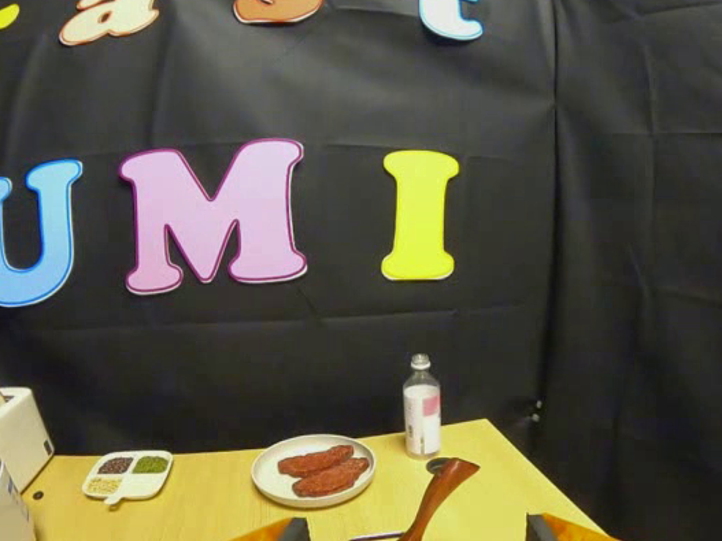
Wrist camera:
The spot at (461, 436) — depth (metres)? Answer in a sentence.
The spot at (461, 436) lies at roughly 0.734 m from the camera.
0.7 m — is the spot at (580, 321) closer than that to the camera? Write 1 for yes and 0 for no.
0
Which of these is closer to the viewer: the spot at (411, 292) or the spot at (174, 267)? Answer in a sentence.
In this photo, of the spot at (411, 292) and the spot at (174, 267), the one closer to the camera is the spot at (174, 267).
